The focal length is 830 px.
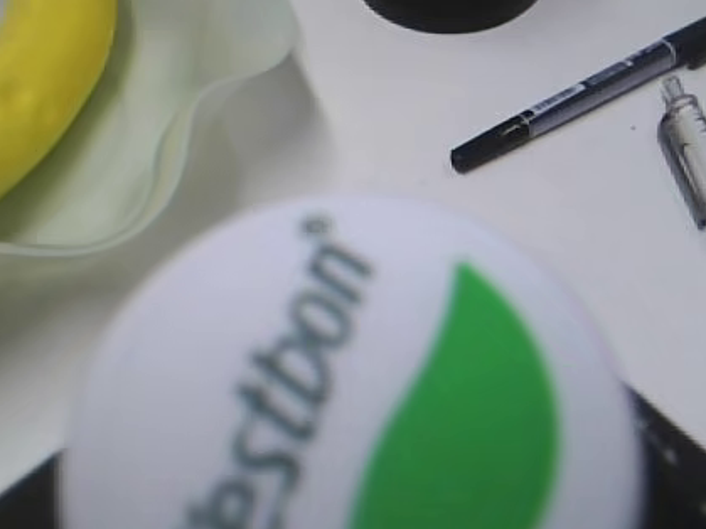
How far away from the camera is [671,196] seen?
262 millimetres

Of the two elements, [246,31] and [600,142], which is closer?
[246,31]

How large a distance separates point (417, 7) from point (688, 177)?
0.114 m

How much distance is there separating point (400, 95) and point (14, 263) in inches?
5.70

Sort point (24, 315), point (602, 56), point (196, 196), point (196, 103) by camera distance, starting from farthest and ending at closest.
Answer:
point (602, 56)
point (196, 196)
point (24, 315)
point (196, 103)

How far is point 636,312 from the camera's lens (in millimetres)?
240

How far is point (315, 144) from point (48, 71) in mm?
88

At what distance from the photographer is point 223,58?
0.839 feet

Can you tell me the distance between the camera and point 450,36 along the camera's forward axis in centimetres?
30.6

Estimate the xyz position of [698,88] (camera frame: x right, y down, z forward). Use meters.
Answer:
(0.121, -0.062, 0.286)

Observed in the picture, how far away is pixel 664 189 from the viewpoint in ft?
0.863

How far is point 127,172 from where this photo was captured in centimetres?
27.4

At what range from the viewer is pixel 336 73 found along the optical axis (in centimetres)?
29.8

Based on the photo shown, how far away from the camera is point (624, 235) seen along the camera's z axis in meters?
0.255

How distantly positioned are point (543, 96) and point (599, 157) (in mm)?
32

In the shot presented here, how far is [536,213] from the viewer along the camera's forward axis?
26.1cm

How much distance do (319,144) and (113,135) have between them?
7.1cm

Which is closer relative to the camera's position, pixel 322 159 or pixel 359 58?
pixel 322 159

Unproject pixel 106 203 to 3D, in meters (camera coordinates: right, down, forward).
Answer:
(-0.079, -0.020, 0.266)

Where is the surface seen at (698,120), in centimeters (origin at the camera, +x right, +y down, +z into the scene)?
(11.1, -4.7, 26.5)

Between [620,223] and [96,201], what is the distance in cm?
16.6

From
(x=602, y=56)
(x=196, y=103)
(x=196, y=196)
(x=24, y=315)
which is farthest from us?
(x=602, y=56)
